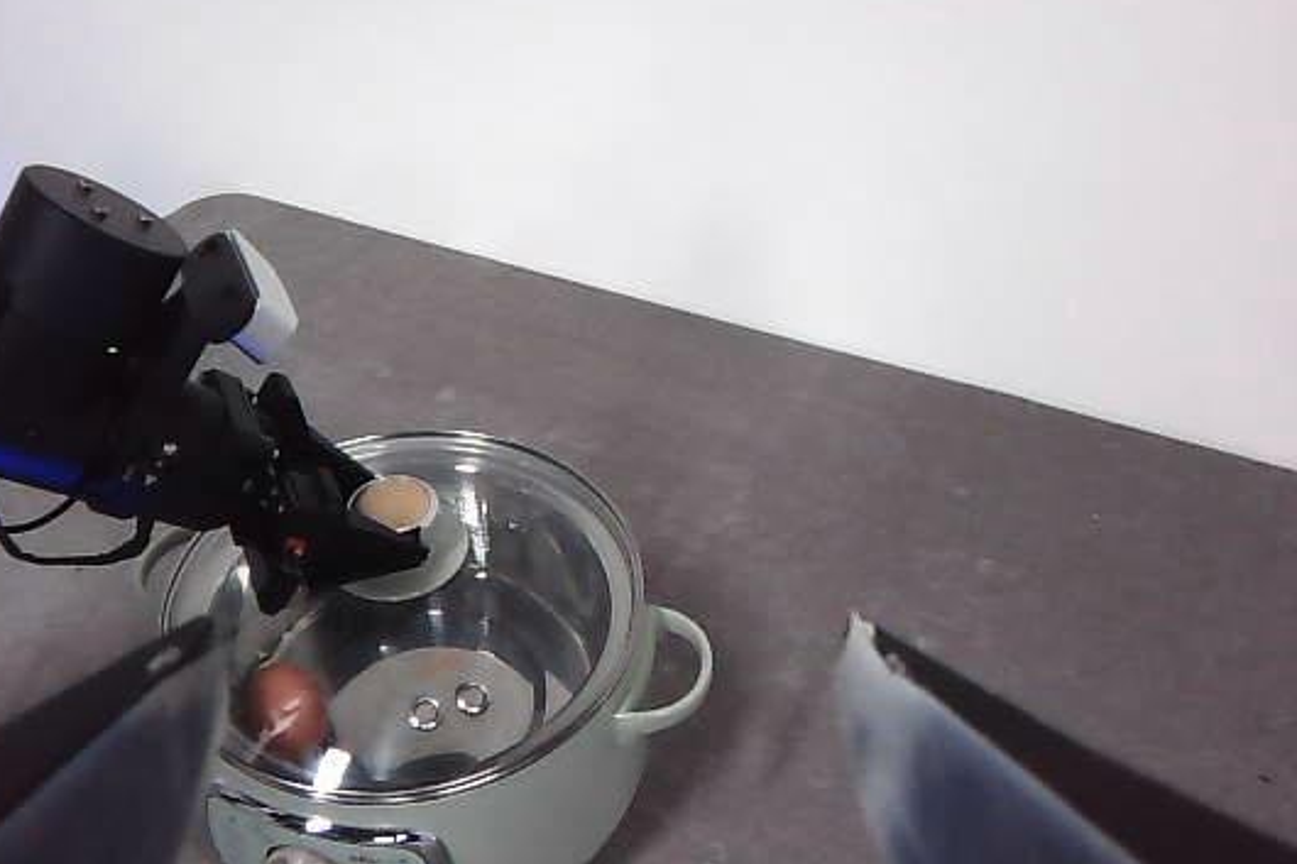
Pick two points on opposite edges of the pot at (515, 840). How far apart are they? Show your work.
Actual size ≈ 24.8 cm
Opposite edges: (207, 837), (633, 536)
Apparent size = √((633 − 207)² + (837 − 536)²) = 522 px
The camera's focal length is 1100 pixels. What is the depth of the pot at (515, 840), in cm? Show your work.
Distance from the camera = focal length × actual size ÷ apparent size = 1100 × 24.8 ÷ 522 = 52.3 cm
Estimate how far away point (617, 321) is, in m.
0.964
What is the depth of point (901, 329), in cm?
88.9
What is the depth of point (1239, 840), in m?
0.082
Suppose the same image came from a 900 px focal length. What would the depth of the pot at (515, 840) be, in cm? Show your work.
Distance from the camera = focal length × actual size ÷ apparent size = 900 × 24.8 ÷ 522 = 42.8 cm
